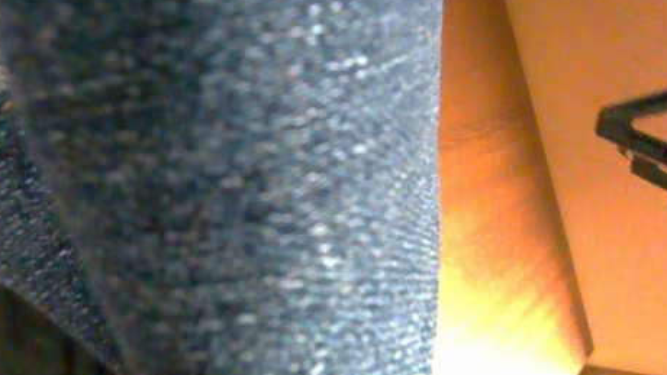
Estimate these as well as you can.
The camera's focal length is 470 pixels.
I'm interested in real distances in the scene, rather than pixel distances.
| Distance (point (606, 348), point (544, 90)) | 40.3 centimeters |
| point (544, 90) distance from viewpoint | 73.0 centimeters |
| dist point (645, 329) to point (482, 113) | 39.8 centimeters |
